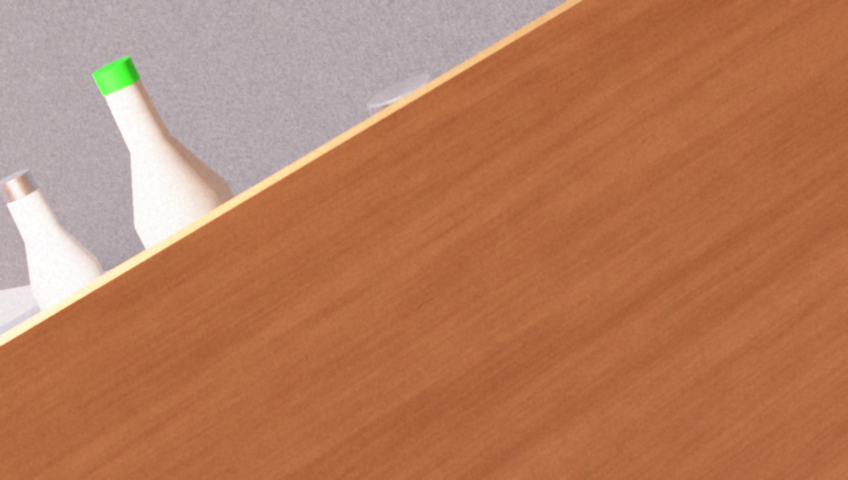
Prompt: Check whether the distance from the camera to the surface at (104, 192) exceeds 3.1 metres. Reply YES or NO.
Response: YES

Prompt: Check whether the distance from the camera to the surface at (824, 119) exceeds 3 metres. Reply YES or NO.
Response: NO

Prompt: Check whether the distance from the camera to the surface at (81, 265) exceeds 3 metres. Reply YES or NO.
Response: NO

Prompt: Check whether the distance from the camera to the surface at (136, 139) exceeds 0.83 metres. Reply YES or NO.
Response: YES

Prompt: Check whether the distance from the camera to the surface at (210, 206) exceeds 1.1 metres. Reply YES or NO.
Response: YES

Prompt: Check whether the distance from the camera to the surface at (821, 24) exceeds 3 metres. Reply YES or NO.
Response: NO

